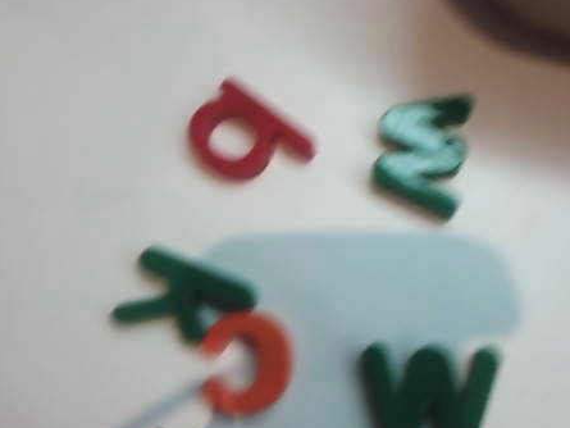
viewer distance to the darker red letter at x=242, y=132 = 16.3 cm
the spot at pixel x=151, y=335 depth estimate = 15.1 cm
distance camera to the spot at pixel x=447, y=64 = 16.2 cm
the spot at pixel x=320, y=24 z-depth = 17.0 cm
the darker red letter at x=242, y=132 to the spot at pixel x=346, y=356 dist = 6.7 cm
